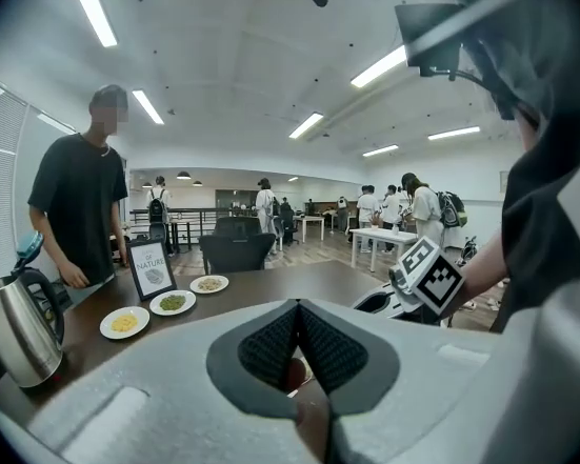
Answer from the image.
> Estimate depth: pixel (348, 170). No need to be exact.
Looks like 554 cm.
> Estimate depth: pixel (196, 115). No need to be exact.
Looks like 340 cm.
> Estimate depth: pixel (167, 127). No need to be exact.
Looks like 334 cm.
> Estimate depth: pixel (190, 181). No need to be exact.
Looks like 505 cm.
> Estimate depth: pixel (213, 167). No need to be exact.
Looks like 404 cm.
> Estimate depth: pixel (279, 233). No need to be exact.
Looks like 345 cm.
